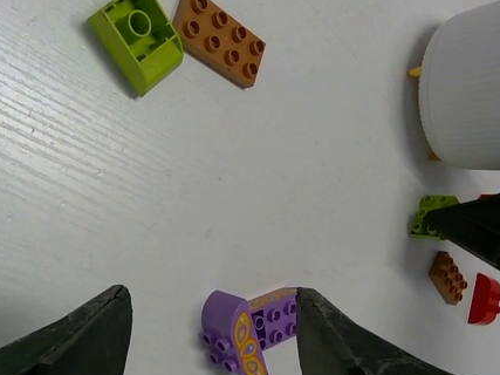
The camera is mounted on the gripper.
Estimate how much forward motion is left before the fingertips draw even with the purple lego at (241,328). (Unit: millimeters)

61

How far past the fingertips, in the pointing direction, is the yellow-green lego at (132,25) (millimeters)?

164

Which way to the purple lego at (241,328) from the tool tip, left or right?

right

What's the horizontal offset of the yellow-green lego at (132,25) from the tool tip in this view (millimeters)?

left: 47

